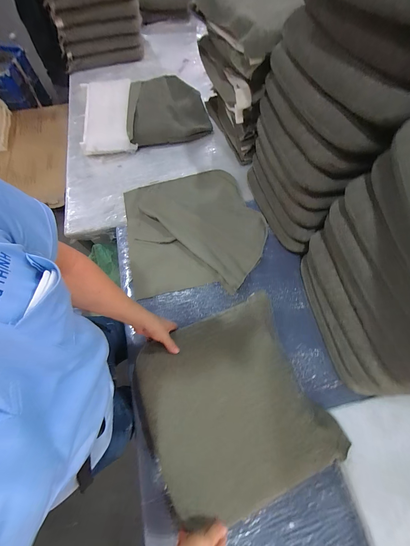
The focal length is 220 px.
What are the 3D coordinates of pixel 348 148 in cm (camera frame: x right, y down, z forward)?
(29.4, -25.6, 45.4)

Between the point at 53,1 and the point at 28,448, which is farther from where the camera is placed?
the point at 53,1

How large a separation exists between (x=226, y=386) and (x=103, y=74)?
1.674 m

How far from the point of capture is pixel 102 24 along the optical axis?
122.4 centimetres

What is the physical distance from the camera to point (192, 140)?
3.445ft

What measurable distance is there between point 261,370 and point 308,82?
0.688 metres

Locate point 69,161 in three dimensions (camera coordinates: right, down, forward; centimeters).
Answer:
(-62.1, -51.0, 101.6)

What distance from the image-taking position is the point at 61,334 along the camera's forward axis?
262 millimetres

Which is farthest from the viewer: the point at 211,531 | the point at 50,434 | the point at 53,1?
the point at 53,1

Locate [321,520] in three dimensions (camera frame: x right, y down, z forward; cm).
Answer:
(28.0, 59.4, 53.2)

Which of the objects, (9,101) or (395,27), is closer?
(395,27)

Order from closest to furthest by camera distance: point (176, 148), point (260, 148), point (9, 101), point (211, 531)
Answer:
point (211, 531)
point (260, 148)
point (176, 148)
point (9, 101)

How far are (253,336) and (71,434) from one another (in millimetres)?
464

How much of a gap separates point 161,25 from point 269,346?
2.104 metres

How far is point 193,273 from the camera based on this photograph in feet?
2.503

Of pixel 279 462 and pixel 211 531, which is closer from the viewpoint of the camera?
pixel 211 531

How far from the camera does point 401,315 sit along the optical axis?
0.397 m

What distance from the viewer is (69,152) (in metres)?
1.018

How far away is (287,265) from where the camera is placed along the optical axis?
0.788 meters

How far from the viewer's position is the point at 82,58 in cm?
128.4

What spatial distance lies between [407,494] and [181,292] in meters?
0.758

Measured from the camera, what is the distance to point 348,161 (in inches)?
18.77

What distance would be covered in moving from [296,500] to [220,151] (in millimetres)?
1227
